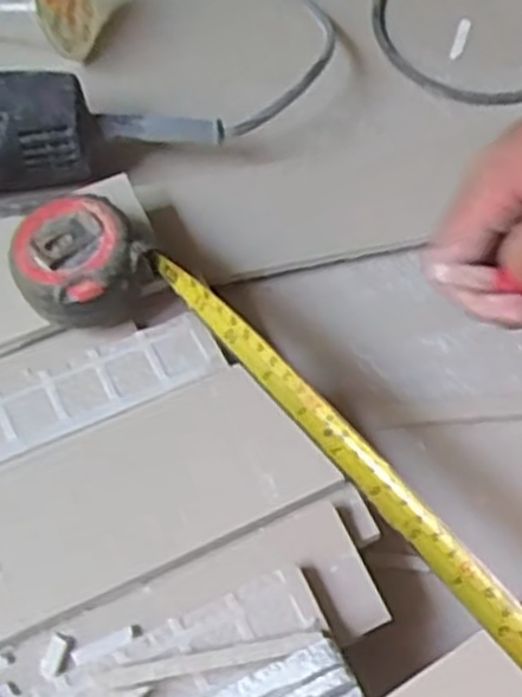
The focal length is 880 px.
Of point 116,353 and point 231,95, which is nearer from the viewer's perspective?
point 116,353

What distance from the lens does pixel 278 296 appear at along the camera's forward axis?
0.50 meters

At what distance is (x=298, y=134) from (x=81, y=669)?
341 mm

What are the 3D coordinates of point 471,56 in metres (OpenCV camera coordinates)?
(0.138, -0.188, 0.590)

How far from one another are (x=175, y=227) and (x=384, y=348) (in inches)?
5.33

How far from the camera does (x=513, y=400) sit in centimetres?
44.8

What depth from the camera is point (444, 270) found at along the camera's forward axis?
36.1 cm

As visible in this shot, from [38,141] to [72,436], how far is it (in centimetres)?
17.9

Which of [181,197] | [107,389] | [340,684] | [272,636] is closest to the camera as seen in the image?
[340,684]

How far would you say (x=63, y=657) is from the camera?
1.142 ft

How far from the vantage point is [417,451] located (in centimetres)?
43.6

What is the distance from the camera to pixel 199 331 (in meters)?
0.43

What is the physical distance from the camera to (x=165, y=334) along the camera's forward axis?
0.44 metres

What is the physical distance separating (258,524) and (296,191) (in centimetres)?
22.1

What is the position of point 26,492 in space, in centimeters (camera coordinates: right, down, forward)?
(-10.3, 6.5, 39.5)

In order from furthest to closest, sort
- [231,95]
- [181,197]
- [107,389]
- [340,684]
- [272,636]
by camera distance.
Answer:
[231,95] > [181,197] > [107,389] > [272,636] > [340,684]

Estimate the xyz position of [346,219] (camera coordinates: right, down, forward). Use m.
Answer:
(0.050, -0.073, 0.517)

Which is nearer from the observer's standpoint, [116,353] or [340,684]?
[340,684]

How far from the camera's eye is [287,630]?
350 mm

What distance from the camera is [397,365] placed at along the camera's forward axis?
469mm

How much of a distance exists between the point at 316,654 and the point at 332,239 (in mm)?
257

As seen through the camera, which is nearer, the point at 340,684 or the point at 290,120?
the point at 340,684

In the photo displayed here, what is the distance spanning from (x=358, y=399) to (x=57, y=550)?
17.0cm
